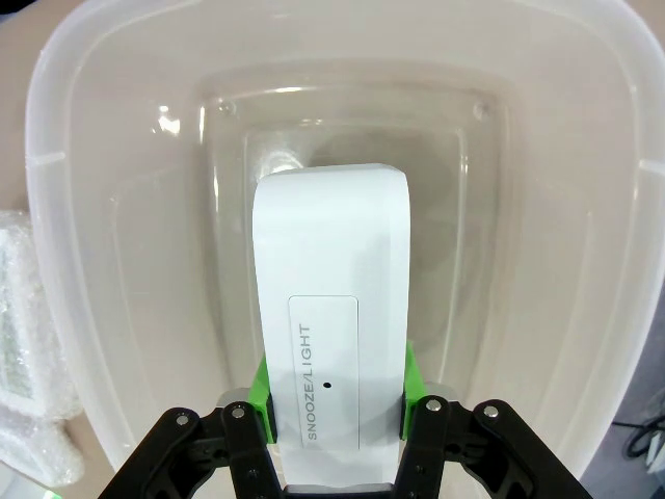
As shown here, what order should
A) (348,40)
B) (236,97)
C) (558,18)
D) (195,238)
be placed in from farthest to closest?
1. (195,238)
2. (236,97)
3. (348,40)
4. (558,18)

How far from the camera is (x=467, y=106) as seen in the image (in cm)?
17.0

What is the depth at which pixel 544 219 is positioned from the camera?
0.16m

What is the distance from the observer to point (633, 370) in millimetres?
97

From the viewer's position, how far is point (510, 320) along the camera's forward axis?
0.20 meters

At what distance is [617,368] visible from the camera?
101mm

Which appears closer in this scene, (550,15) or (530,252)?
(550,15)

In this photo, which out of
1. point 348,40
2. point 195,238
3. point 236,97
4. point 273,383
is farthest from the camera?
point 195,238

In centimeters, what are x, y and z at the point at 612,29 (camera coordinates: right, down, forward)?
(7.7, -6.3, 6.9)

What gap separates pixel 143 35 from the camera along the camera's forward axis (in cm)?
9.8

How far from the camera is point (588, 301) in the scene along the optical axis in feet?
0.39

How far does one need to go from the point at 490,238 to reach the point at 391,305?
0.11 m

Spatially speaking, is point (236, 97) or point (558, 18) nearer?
point (558, 18)

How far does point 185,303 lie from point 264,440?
0.14 metres

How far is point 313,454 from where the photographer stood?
12.3 cm

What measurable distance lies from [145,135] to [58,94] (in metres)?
0.06

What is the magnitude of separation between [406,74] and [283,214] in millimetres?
113

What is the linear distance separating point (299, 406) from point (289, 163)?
0.12 meters

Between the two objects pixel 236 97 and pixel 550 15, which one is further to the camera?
pixel 236 97

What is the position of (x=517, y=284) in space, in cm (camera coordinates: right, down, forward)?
(10.0, 1.4, 18.8)

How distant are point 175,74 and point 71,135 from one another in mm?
70

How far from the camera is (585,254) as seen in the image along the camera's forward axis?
122 millimetres

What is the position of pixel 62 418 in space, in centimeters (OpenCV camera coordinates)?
(-19.5, 11.6, 20.7)
